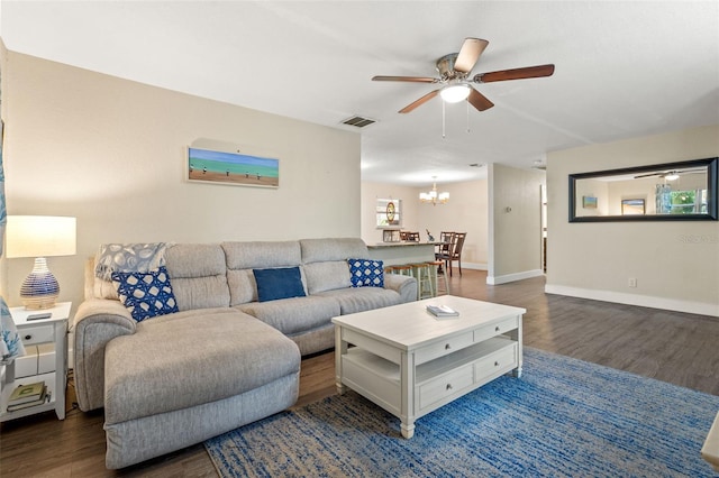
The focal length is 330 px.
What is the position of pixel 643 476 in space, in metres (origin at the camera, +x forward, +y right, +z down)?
(1.42, 1.22, 1.02)

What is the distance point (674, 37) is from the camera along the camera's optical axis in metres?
2.16

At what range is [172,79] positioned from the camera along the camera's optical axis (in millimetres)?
2789

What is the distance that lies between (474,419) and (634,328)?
2895mm

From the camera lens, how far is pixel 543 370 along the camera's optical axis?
8.16ft

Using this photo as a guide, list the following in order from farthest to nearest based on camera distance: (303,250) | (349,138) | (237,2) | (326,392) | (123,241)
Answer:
(349,138)
(303,250)
(123,241)
(326,392)
(237,2)

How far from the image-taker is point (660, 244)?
4.45 metres

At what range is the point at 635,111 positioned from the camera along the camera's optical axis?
3547 millimetres

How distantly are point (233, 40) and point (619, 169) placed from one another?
5249 mm

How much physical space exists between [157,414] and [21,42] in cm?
266

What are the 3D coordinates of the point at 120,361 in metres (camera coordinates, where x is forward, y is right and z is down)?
(1.55, -1.12, 0.58)

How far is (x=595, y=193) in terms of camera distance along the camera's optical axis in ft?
16.5

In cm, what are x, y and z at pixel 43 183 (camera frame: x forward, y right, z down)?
(250, -240, -42)

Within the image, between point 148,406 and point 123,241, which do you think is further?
point 123,241

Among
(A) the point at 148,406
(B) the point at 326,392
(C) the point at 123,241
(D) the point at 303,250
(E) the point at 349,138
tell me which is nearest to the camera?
(A) the point at 148,406

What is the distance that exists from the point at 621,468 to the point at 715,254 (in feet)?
13.7

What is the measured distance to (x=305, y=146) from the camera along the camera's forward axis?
12.8 ft

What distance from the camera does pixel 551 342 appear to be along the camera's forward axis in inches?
123

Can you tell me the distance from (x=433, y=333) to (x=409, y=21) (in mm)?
1867

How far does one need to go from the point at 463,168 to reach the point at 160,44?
591 centimetres

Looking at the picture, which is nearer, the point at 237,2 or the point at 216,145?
the point at 237,2

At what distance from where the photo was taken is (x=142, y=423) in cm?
147

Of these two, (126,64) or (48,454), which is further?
(126,64)
